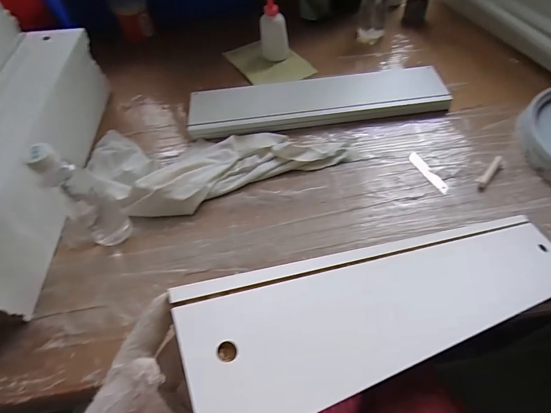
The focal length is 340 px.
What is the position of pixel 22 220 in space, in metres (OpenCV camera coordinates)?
(-0.338, 0.019, 0.495)

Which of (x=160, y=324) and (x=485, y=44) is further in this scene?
(x=485, y=44)

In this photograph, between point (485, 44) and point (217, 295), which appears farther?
point (485, 44)

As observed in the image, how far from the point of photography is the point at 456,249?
0.407m

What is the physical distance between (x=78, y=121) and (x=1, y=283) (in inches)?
13.08

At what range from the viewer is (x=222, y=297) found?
0.280 metres

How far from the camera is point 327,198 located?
0.568 meters

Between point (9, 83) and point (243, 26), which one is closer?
point (9, 83)

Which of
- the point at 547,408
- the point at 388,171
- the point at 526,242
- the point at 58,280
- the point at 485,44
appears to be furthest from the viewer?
the point at 547,408

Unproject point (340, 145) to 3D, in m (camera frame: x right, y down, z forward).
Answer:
(0.124, -0.115, 0.626)

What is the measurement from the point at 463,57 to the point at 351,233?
2.148 feet

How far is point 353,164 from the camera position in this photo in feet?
1.972

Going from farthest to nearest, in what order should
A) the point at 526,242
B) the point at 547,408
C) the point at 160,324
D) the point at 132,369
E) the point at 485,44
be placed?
the point at 547,408 > the point at 485,44 > the point at 526,242 > the point at 160,324 > the point at 132,369

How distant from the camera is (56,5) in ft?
3.042

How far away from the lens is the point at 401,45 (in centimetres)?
85.8

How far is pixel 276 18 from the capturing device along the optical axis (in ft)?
2.511

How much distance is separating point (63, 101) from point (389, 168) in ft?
1.914

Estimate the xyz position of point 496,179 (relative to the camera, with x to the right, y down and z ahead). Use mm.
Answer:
(390, -47, 558)

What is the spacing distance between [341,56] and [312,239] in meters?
0.539

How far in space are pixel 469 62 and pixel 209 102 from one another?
0.665m

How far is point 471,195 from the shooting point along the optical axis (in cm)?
54.4

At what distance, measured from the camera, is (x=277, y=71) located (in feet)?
2.653

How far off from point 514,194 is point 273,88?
510 millimetres
